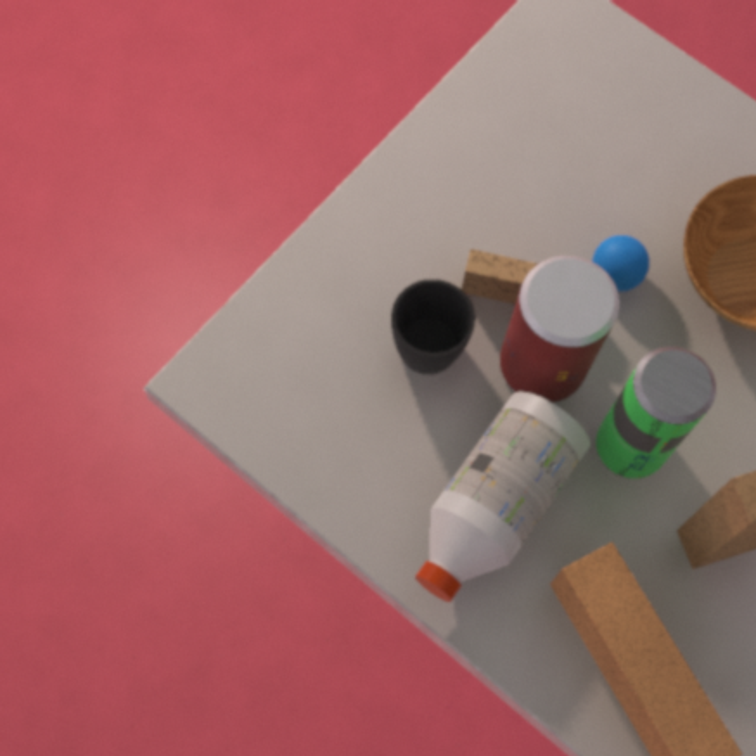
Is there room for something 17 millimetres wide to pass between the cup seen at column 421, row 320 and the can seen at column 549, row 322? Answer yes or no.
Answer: yes
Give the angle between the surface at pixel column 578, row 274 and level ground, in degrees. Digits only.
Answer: 0
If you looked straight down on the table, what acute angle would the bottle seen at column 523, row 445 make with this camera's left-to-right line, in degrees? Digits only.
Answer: 55
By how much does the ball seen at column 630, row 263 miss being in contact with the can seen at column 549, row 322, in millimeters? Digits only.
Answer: 40
